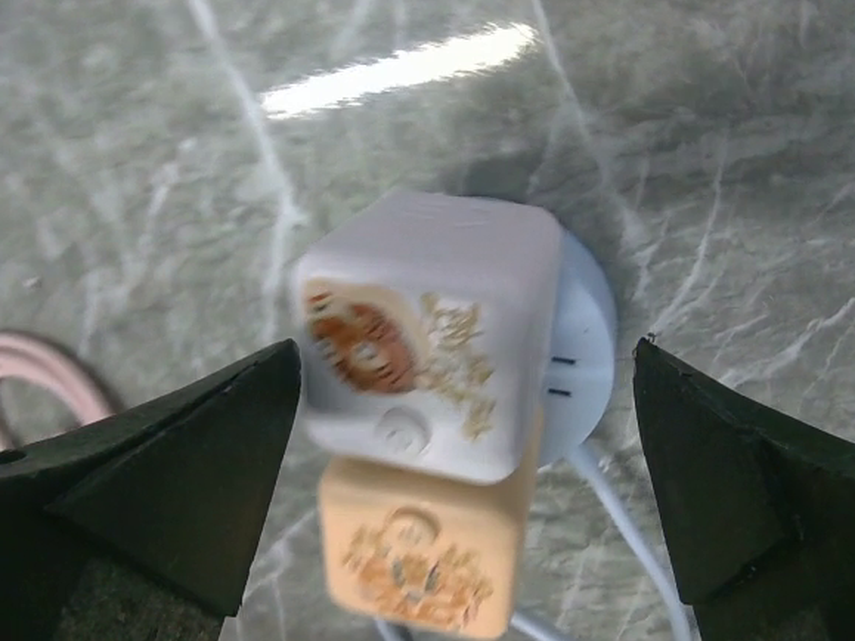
If the blue round socket were packed so it is in the same image column as the white cube plug, would that mean pushing it left?
=> yes
Sweeping the gripper from the image's left edge toward its right edge, which object does it meet first, the white cube plug or the blue round socket?
=> the white cube plug
